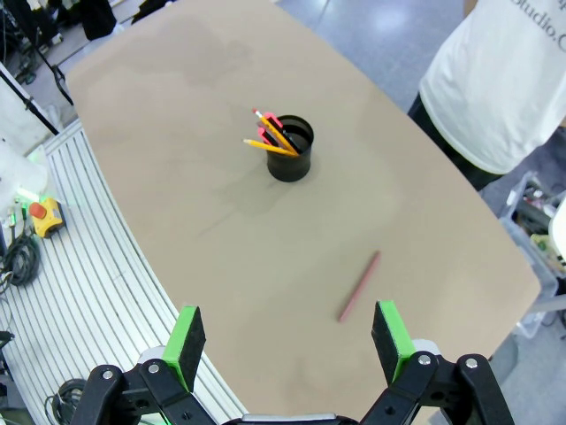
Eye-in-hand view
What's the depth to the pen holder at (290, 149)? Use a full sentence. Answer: The z-distance from the camera to the pen holder at (290, 149) is 21.5 inches.
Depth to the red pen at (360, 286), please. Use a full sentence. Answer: From the lens, the red pen at (360, 286) is about 20.8 inches away.
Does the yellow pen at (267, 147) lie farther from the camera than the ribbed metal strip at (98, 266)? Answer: nope
